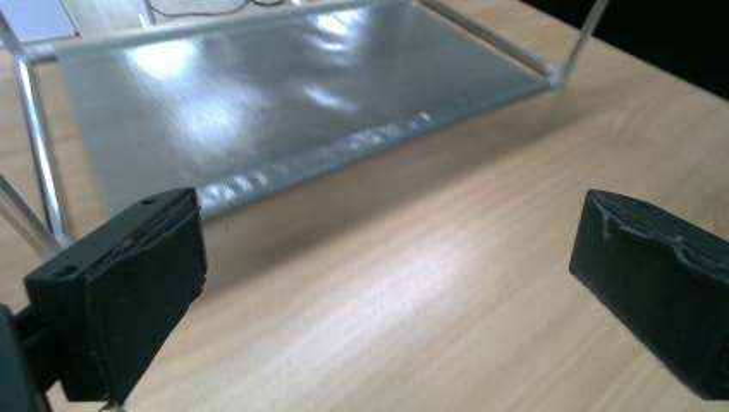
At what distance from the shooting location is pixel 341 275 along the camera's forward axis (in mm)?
232

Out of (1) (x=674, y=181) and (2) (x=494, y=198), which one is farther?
(1) (x=674, y=181)

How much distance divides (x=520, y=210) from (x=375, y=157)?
0.12 metres

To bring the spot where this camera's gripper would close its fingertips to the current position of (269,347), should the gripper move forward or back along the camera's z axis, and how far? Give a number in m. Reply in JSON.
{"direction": "forward", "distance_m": 0.087}

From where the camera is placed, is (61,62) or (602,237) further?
(61,62)

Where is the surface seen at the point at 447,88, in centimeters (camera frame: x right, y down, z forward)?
(8.5, -12.1, 38.3)

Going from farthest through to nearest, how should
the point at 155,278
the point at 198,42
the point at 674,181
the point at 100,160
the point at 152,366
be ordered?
the point at 198,42, the point at 674,181, the point at 100,160, the point at 152,366, the point at 155,278

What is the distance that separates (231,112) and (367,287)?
0.20 metres

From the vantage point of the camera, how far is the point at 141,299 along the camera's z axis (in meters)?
0.07

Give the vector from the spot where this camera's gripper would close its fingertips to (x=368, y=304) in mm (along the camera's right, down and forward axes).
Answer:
(-7, 56, 109)

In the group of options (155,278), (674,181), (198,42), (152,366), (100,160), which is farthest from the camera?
(198,42)

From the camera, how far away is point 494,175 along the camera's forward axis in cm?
30.5

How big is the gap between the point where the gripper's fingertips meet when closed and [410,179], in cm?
18.4

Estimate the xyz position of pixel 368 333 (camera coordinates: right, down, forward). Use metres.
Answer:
(0.002, 0.072, 0.210)

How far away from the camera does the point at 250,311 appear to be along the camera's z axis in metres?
0.21

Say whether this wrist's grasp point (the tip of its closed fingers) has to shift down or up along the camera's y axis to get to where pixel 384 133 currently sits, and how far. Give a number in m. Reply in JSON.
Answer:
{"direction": "up", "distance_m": 0.066}

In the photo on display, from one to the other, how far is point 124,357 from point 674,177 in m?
0.42

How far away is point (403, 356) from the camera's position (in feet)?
0.67

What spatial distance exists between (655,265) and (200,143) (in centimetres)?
29.7

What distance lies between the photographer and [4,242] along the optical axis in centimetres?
22.2

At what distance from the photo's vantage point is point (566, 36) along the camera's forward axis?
0.50 metres

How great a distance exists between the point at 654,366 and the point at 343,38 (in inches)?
15.98

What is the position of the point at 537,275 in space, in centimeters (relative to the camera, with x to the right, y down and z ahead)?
(11.4, 4.6, 24.6)

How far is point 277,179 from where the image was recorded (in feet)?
0.91

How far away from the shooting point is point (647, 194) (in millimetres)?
308

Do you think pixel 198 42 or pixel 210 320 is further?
pixel 198 42

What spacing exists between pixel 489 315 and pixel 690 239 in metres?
0.17
